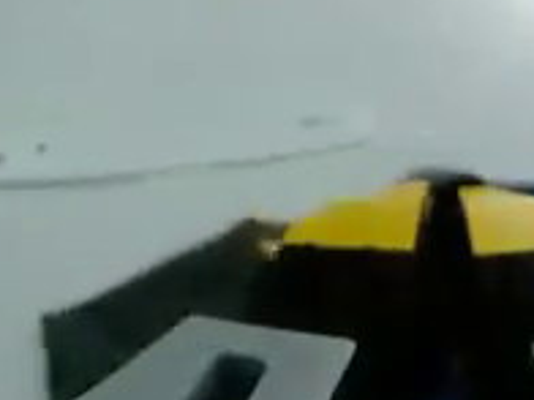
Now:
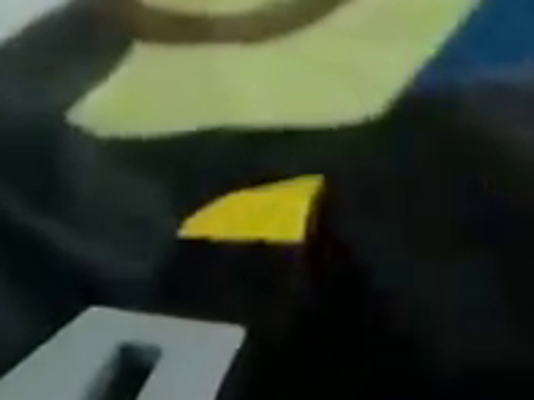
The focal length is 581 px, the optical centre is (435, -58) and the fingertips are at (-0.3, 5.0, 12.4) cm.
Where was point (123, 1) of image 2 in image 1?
[248, 256]
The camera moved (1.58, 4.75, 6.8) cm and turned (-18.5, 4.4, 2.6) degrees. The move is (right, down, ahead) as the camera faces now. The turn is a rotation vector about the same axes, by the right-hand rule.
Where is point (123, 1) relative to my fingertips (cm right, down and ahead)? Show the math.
Same point in image 1: (248, 256)
Lens distortion: significant, but it mostly cancels in the depth
Corrected for the turn = (248, 256) rotated by (18.5, -4.4, -2.6) degrees = (230, 56)
Parallax in x = 230 - 123 = 107 px
Pixels from centre = 230 - 435 = -205 px
Depth = (focal length × move right - pixels from centre × move ahead) / parallax = (581 × 1.58 - (-205) × 6.8) / 107 = (917.98 - (-1394)) / 107 = 2311.98 / 107 = 21.6 cm
Right of the camera ≈ -13.0 cm
Down from the camera ≈ 2.5 cm
Offset = (right, down, depth) - fingertips = (-13.0, 2.5, 21.6) - (-0.3, 5.0, 12.4) = (-12.7, -2.5, 9.2) cm
Would closing now pinch that exact spot? no
